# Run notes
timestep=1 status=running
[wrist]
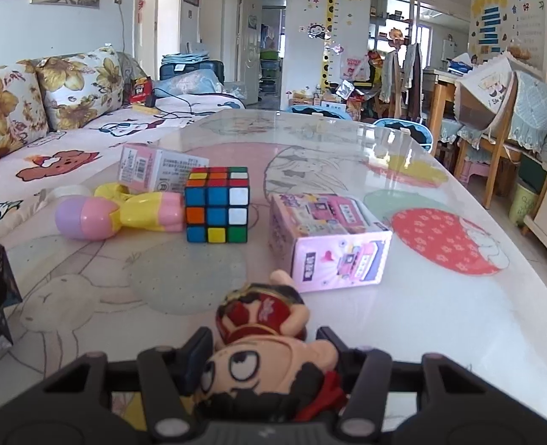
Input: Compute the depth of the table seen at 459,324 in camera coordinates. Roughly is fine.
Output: About 17 cm
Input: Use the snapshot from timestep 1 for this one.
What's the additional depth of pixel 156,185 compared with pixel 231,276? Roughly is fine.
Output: About 5 cm
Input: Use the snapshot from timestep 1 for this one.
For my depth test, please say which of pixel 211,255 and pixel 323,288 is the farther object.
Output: Pixel 211,255
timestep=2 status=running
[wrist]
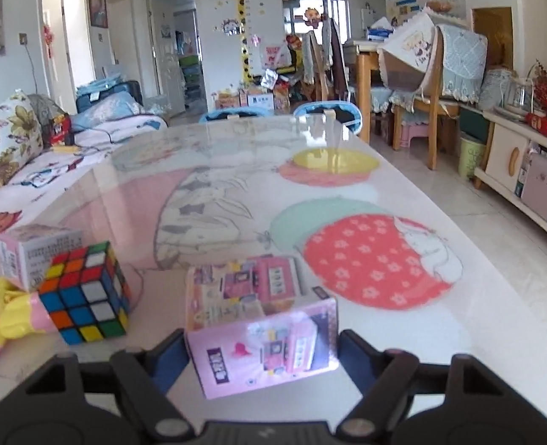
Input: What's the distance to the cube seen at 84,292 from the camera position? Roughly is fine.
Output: About 16 cm
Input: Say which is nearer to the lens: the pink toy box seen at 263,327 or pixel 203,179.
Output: The pink toy box seen at 263,327
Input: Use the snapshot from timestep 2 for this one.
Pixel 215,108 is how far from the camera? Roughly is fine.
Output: About 375 cm
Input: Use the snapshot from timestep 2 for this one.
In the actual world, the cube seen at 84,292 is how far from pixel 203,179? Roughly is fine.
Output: About 29 cm
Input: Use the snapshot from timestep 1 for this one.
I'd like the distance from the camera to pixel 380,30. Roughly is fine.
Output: About 379 cm
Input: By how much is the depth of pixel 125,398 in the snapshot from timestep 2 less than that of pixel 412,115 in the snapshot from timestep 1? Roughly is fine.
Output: 186 cm
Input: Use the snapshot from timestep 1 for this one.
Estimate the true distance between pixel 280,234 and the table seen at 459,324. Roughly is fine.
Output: About 14 cm
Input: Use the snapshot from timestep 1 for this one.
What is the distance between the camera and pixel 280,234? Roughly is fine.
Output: About 21 cm
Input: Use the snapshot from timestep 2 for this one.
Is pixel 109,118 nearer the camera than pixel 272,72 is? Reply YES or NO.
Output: YES
